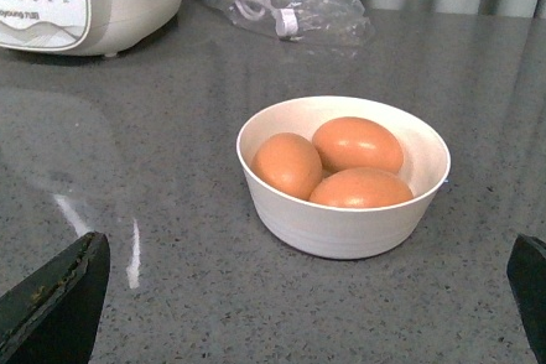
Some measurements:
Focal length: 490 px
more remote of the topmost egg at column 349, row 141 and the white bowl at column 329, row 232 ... The topmost egg
